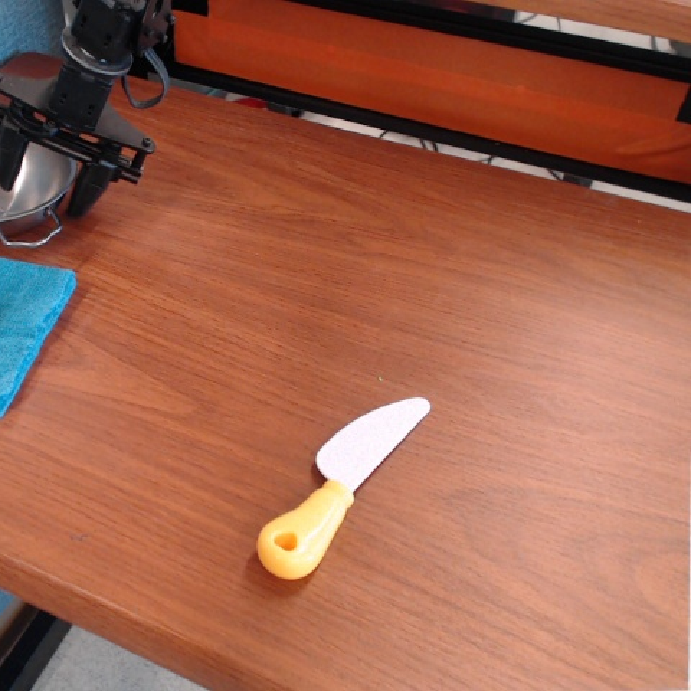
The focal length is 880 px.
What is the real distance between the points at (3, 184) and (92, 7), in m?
0.130
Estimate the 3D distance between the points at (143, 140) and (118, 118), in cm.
2.0
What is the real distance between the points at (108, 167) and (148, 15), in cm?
10.1
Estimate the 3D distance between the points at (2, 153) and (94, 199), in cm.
6.0
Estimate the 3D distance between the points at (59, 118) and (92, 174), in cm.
4.0
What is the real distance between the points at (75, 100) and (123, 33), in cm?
5.2
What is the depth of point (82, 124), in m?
0.502
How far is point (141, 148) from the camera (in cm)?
51.8
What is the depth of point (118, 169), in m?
0.531
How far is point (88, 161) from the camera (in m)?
0.521
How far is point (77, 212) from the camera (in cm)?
54.7
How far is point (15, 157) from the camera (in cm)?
51.7
